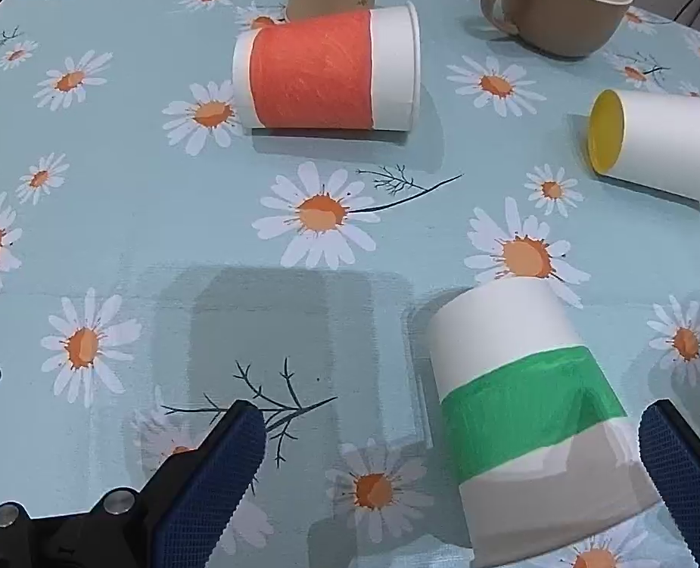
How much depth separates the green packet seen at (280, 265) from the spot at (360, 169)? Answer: green packet not found
Estimate the camera's range to the spot at (146, 293). Answer: 0.203 m
how much further is the spot at (137, 360) than the spot at (558, 357) from the cam Answer: 0.056 m
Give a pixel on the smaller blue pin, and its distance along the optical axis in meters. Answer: not in view
I'd like the distance from the camera to the green-banded paper cup seen at (527, 425). Answer: 0.124 m
